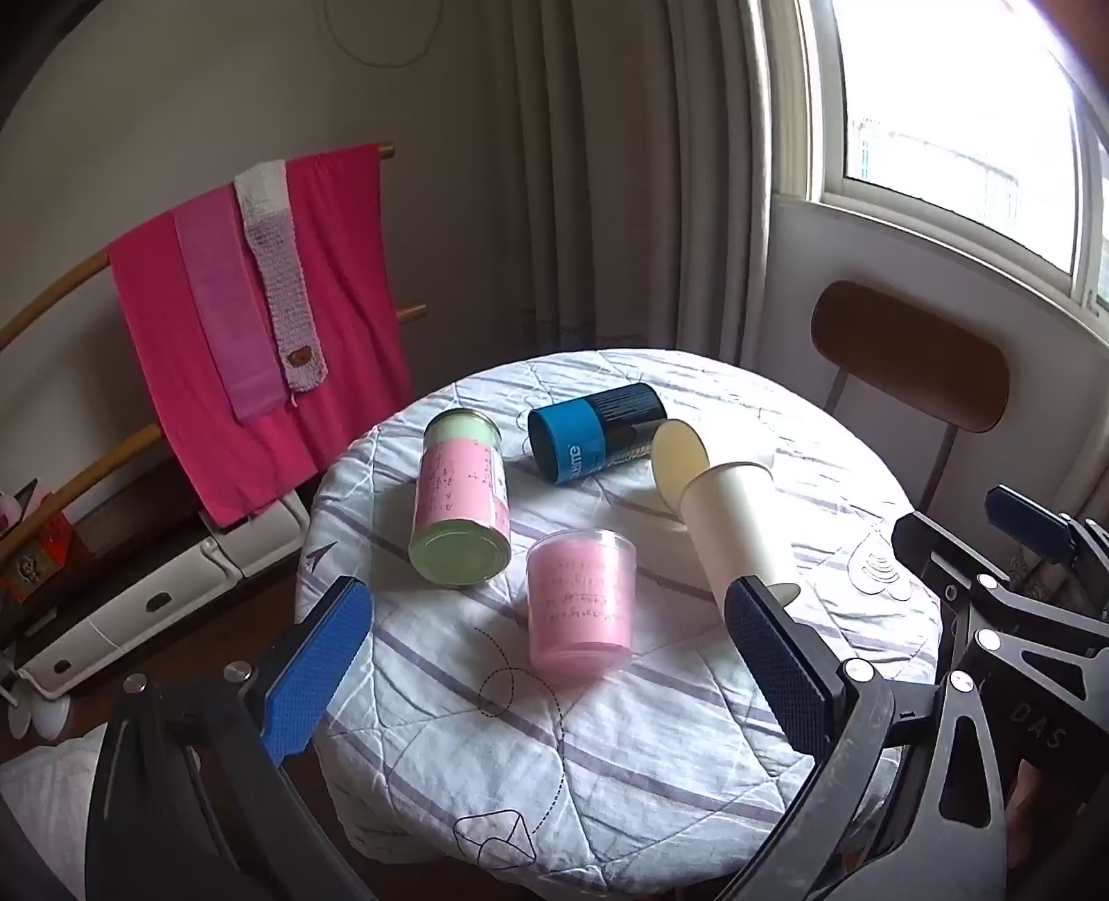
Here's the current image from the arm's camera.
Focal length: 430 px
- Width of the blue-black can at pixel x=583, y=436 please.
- 0.059 m
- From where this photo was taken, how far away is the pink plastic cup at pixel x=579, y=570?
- 0.222 m
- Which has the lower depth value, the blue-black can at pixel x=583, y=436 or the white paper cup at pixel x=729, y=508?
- the white paper cup
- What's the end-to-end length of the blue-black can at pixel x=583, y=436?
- 0.118 m
